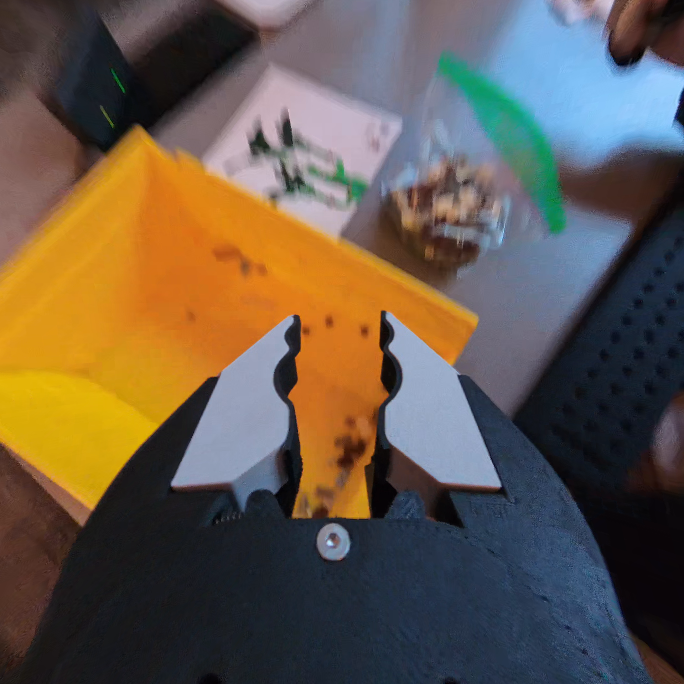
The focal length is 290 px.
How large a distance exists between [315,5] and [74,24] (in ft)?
0.91

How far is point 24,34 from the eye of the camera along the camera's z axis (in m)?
1.27

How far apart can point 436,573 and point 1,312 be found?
0.29 meters

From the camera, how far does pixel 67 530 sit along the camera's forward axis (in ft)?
2.87

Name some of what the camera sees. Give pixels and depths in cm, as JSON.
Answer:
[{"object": "bag", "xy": [444, 214], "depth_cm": 25.3}, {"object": "yellow bin", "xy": [148, 259], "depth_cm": 26.6}]

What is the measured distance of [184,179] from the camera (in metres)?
0.23

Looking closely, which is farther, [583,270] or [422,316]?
[583,270]

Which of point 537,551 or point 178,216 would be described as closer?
point 537,551

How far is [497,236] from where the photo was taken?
9.94 inches

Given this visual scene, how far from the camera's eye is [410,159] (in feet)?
1.08

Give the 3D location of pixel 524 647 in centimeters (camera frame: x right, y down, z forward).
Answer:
(2.5, 4.2, 3.9)

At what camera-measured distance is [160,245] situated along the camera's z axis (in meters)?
0.27

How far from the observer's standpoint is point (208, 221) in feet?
0.89

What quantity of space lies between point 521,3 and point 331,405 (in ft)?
1.88

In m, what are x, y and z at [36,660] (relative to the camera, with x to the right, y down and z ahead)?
(-0.044, 0.046, 0.041)

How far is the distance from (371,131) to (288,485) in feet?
1.27

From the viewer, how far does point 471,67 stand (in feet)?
1.17

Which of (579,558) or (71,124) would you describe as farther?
(71,124)
